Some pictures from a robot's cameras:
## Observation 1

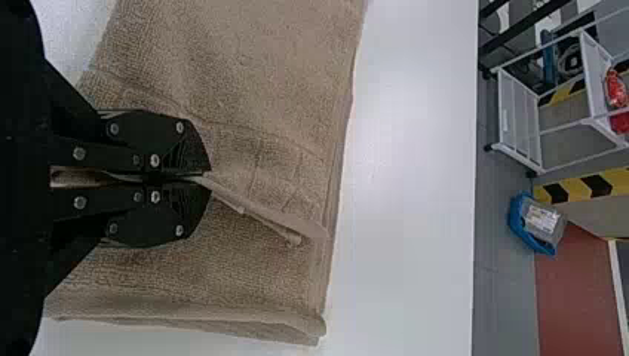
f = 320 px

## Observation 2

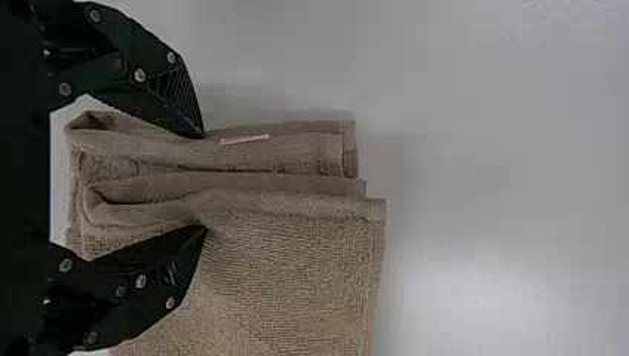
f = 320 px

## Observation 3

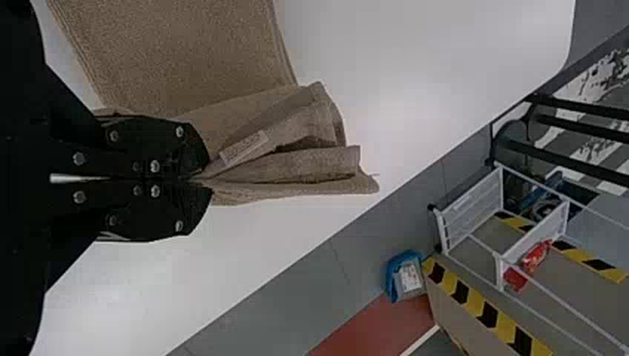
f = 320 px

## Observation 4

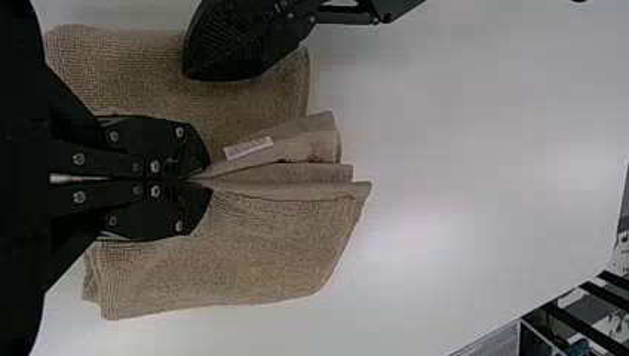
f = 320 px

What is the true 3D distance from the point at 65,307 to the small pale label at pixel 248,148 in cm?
As the crow flies, the point at 65,307 to the small pale label at pixel 248,148 is 20.8 cm.
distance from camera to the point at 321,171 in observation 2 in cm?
The camera is separated from the point at 321,171 in observation 2 by 20.2 cm.
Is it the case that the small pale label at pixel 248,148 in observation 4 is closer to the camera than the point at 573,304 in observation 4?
Yes
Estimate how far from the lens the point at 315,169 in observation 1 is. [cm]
The camera sees the point at 315,169 in observation 1 at a depth of 23.8 cm.
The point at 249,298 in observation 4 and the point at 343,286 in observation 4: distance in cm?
The point at 249,298 in observation 4 and the point at 343,286 in observation 4 sit about 11.5 cm from each other.
